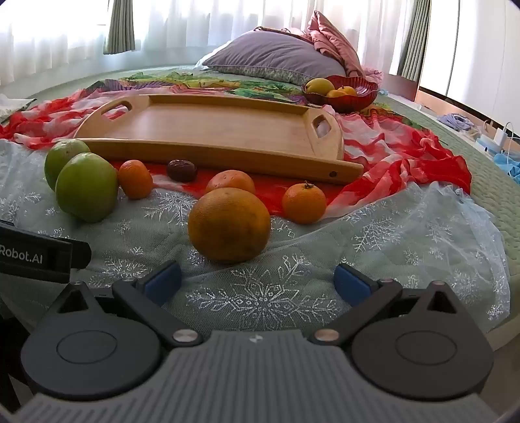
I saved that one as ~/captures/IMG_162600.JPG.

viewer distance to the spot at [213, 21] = 1.344 m
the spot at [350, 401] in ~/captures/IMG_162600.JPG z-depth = 0.034 m
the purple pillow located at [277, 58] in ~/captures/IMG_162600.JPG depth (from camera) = 0.907 m
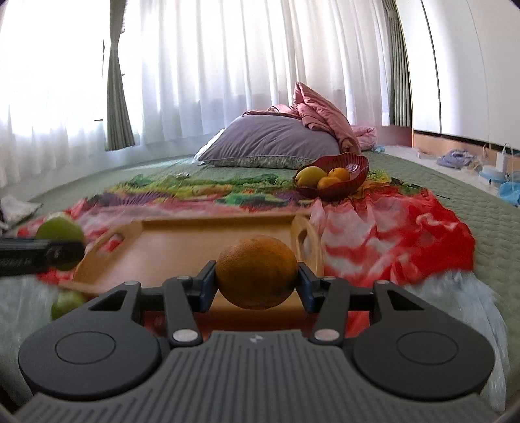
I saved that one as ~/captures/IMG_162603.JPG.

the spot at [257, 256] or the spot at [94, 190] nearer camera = the spot at [257, 256]
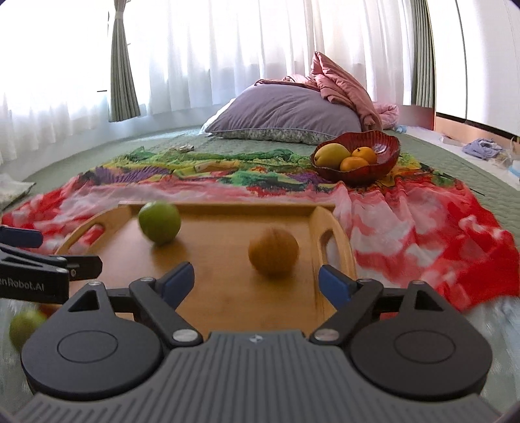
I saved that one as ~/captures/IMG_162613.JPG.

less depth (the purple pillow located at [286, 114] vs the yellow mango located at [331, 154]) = the yellow mango
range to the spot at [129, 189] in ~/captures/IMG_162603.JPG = 0.894 m
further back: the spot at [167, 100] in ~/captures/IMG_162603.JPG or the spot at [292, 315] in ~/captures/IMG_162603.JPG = the spot at [167, 100] in ~/captures/IMG_162603.JPG
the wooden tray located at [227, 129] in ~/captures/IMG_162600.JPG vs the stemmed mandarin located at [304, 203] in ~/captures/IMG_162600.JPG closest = the stemmed mandarin
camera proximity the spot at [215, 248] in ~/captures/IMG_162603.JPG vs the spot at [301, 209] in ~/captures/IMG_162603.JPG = the spot at [215, 248] in ~/captures/IMG_162603.JPG
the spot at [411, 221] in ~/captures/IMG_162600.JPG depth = 0.192 m
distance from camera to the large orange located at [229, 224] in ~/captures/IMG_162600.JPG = 0.133 m
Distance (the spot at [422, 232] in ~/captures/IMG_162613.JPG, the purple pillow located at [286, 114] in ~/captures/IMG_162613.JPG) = 0.736 m
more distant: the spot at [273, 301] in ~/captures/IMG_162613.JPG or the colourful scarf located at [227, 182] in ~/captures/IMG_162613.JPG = the colourful scarf located at [227, 182] in ~/captures/IMG_162613.JPG
